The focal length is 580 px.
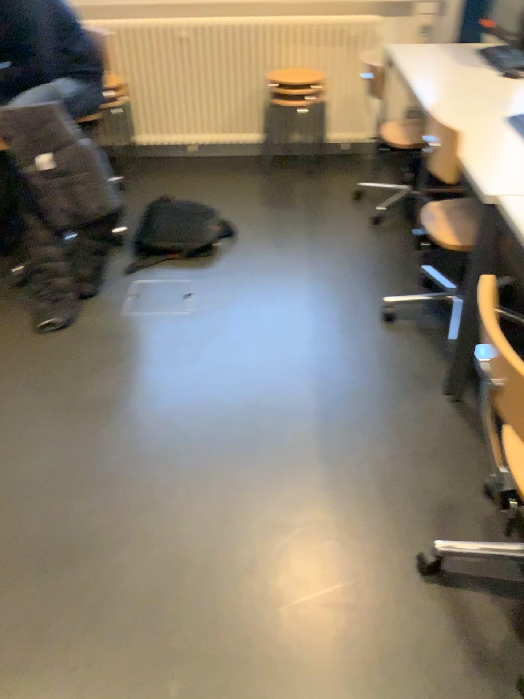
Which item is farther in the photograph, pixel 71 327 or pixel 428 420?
pixel 71 327

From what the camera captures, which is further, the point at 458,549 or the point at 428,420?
the point at 428,420

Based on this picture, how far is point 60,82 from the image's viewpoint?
2.67m

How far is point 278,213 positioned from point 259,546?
2.14 m

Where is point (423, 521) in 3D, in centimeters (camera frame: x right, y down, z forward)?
(45, 50, 162)

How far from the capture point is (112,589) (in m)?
1.47

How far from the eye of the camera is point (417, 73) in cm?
303

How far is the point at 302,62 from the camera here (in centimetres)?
367

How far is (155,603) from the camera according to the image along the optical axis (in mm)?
1440

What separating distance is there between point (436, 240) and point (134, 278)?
1.36 m

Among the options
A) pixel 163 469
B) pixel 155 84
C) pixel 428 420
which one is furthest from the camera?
pixel 155 84

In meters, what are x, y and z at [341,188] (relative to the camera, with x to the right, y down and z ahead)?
(0.49, -0.93, 3.55)

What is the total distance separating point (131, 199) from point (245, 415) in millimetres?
2264

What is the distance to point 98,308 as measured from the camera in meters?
2.52

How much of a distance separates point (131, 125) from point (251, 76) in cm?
86

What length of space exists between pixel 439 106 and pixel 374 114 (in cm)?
124

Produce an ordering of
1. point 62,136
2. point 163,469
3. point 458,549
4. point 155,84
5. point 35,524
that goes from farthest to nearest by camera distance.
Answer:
point 155,84 > point 62,136 > point 163,469 > point 35,524 > point 458,549

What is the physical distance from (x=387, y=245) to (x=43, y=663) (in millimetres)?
2325

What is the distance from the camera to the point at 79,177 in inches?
93.6

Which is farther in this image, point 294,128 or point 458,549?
point 294,128

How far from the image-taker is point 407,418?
1.96 meters

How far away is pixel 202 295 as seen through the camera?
8.52 ft

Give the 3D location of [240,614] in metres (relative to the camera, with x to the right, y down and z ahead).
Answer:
(-0.05, 0.66, 1.41)
